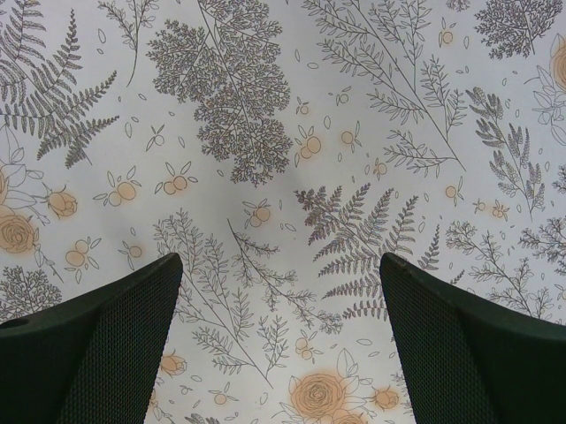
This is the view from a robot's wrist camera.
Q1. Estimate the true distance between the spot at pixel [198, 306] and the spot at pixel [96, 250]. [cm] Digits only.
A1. 8

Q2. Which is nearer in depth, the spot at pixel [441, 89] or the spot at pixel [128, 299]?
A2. spot at pixel [128, 299]

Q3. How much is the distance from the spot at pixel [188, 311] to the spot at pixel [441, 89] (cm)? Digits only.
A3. 24

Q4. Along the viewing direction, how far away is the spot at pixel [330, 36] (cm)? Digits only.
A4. 23

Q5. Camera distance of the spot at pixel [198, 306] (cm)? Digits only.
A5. 25

